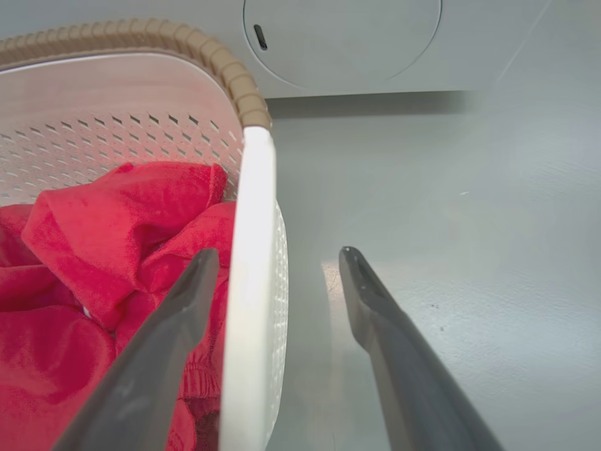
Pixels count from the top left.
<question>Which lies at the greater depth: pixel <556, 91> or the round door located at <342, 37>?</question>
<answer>Pixel <556, 91></answer>
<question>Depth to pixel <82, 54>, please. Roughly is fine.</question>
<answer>15 centimeters</answer>
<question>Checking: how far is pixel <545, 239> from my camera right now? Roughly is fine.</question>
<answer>21 centimeters</answer>
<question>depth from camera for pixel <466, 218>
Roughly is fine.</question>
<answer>23 centimeters</answer>
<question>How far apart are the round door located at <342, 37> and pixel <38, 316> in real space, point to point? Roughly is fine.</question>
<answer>24 centimeters</answer>
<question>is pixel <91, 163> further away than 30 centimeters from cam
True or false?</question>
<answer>False</answer>
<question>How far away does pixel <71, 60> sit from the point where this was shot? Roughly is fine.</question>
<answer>16 centimeters</answer>
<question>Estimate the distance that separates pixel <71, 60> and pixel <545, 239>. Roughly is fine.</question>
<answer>31 centimeters</answer>
